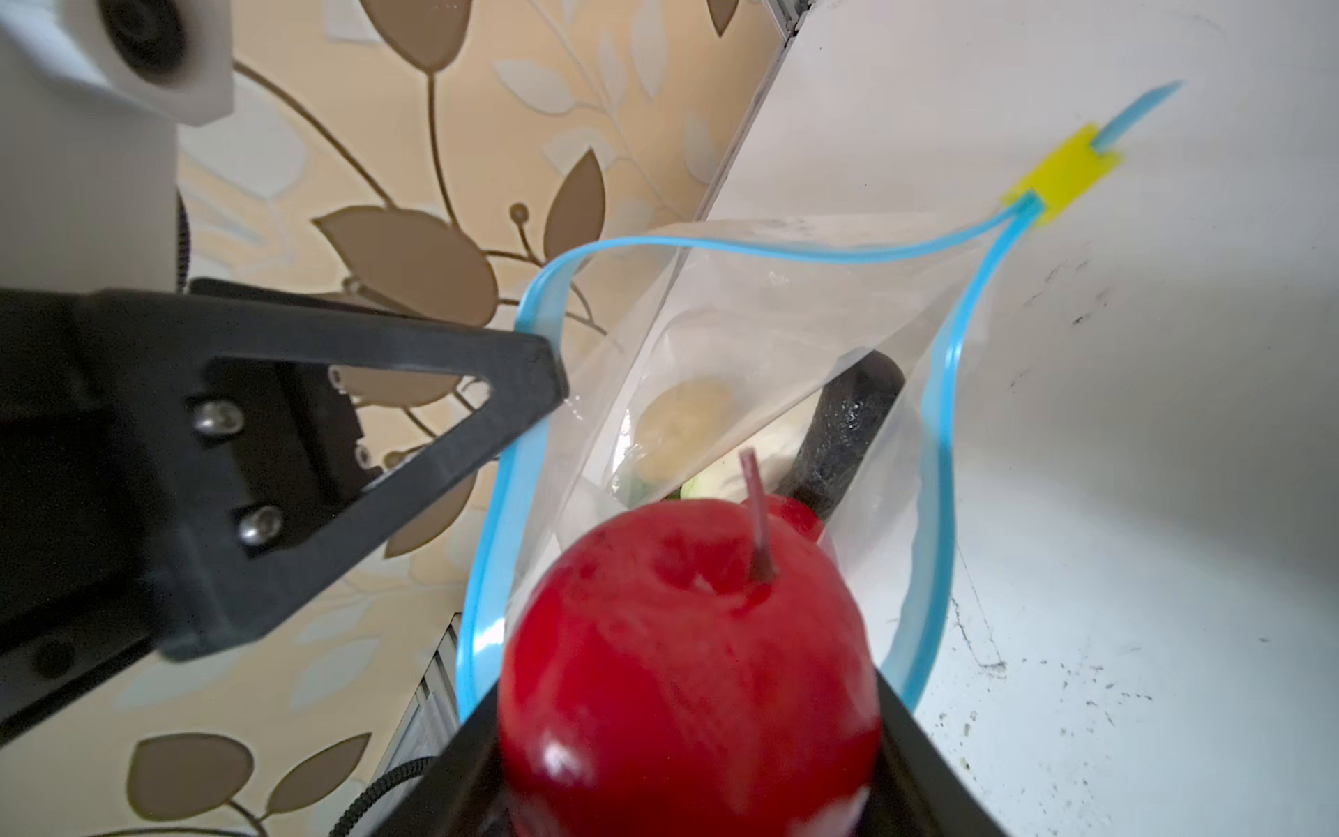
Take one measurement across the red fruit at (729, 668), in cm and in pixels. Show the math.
Physical size ≈ 5.5 cm
Endpoints: (503, 668), (874, 668)
Apparent size = 874 − 503 = 371 px
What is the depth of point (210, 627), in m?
0.089
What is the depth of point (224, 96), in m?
0.111
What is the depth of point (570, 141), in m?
0.430
